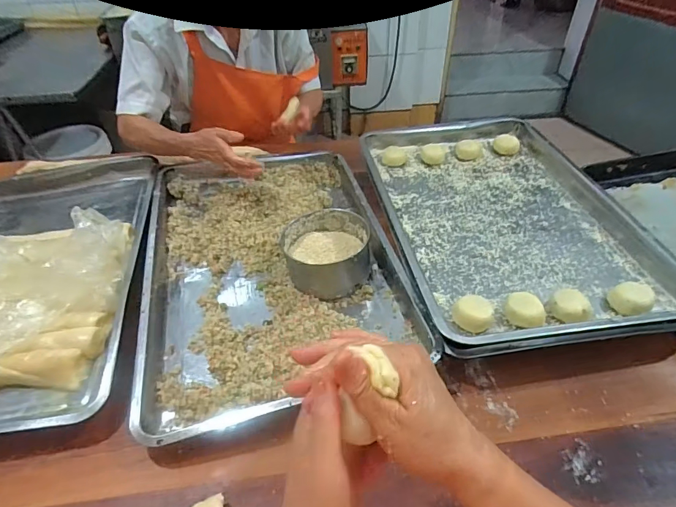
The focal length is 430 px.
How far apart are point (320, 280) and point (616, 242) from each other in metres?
0.495

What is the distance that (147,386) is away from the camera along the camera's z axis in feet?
1.777

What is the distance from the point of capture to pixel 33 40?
1966 mm

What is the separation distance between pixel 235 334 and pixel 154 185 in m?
0.395

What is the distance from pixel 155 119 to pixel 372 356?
844mm

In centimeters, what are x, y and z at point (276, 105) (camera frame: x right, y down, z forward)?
(-15.3, -36.9, 105.9)

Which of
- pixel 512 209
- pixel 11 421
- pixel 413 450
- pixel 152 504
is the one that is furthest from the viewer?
pixel 512 209

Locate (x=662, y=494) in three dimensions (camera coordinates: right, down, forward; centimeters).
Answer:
(35.5, 26.4, 46.8)

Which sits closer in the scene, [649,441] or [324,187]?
[649,441]

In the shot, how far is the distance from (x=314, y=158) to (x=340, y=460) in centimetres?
76.6

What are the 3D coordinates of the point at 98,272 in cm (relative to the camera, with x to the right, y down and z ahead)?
(-35.1, 2.7, 62.5)

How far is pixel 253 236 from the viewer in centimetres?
77.7

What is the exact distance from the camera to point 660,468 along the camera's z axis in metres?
0.489

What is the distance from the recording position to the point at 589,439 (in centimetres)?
51.8

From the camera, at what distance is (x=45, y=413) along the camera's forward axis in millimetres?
563

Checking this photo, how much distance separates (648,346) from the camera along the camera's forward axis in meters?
0.599

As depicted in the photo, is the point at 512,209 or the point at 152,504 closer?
the point at 152,504

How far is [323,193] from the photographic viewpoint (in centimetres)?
87.8

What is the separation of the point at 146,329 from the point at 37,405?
0.549ft

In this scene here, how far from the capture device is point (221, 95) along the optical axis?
40.60 inches

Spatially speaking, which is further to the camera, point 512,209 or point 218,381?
point 512,209

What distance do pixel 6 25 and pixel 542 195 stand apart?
95.42 inches

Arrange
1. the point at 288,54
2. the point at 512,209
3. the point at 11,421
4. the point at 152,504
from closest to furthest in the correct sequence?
the point at 152,504 < the point at 11,421 < the point at 512,209 < the point at 288,54
